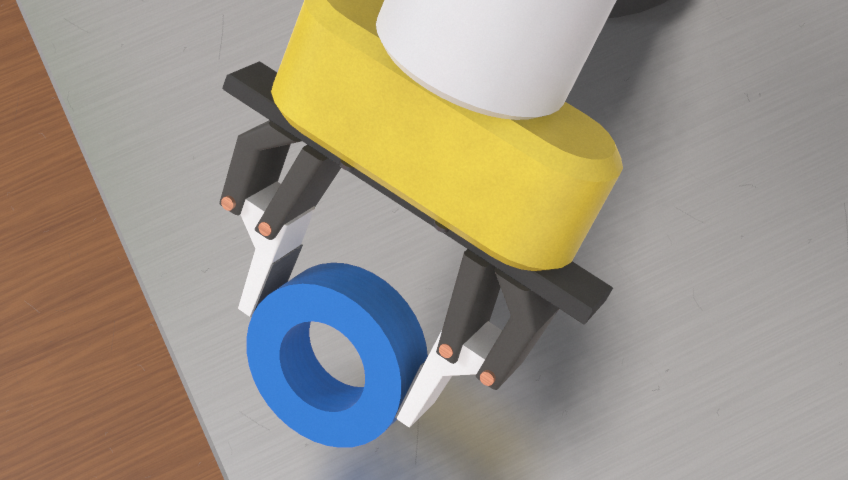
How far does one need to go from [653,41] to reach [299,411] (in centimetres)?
29.4

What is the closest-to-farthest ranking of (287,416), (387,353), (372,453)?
(387,353), (287,416), (372,453)

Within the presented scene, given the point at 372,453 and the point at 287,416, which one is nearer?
the point at 287,416

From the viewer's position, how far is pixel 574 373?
0.59 meters

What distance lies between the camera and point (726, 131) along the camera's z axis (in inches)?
24.87

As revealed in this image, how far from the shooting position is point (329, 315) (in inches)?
16.84

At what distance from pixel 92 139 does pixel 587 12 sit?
13.60 inches

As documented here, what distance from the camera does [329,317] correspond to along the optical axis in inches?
16.85

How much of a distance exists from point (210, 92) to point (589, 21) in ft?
1.06

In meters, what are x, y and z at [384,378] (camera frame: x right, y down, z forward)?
(-0.012, 0.044, 0.426)

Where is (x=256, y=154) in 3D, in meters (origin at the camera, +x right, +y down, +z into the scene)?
(-0.052, -0.026, 0.417)

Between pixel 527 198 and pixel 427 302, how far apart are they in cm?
23.9

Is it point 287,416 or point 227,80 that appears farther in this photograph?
point 287,416

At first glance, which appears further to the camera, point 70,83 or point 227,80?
point 70,83

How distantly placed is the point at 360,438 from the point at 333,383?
2.6 cm

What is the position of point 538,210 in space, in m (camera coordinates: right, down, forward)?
(0.031, -0.008, 0.371)

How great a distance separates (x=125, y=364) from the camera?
55.76 inches

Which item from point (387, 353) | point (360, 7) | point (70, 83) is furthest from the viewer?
point (70, 83)

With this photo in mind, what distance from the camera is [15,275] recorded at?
1.45 m

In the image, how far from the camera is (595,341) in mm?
598

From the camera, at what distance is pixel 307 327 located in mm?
456

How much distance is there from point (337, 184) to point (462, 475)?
0.15 metres

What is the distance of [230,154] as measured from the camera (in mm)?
631
